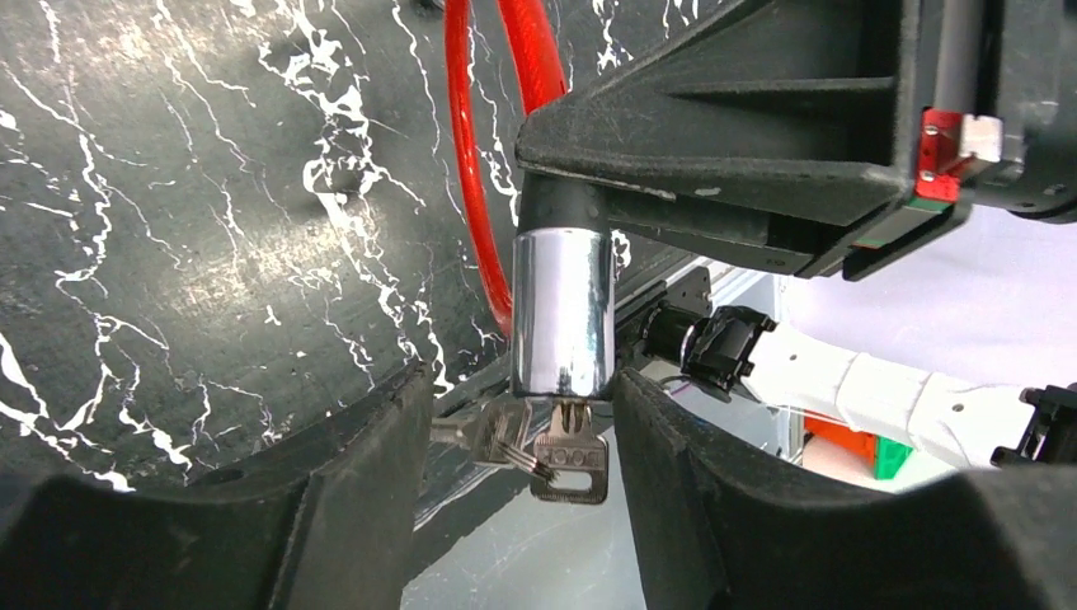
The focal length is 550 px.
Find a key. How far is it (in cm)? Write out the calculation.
Location: (570, 447)
Edges: (535, 453), (607, 453)
Size in pixels = 607 - 535 = 72 px
True size: about 1.7 cm
Depth = focal length * true size / size in pixels = 550 * 1.7 / 72 = 13.0 cm
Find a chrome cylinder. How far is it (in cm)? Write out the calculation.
Location: (563, 257)
Edges: (562, 228), (562, 395)
Size in pixels = 395 - 228 = 167 px
True size: about 3.8 cm
Depth = focal length * true size / size in pixels = 550 * 3.8 / 167 = 12.5 cm
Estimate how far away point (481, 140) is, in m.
0.432
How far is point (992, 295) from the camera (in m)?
0.600
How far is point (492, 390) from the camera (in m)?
0.509
